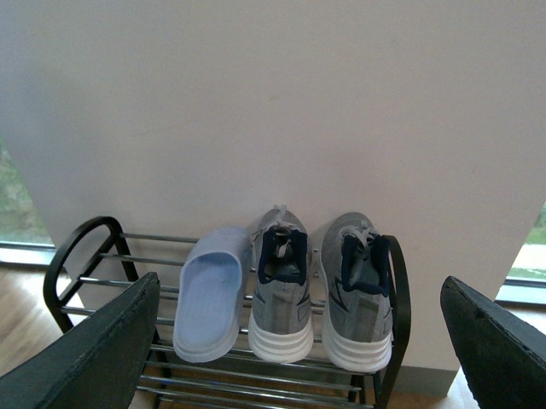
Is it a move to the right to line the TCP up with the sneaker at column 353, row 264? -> Yes
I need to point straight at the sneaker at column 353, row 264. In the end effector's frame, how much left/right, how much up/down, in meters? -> 0.091 to the right, then 0.202 down
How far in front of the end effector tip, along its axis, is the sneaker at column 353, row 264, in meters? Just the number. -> 0.255
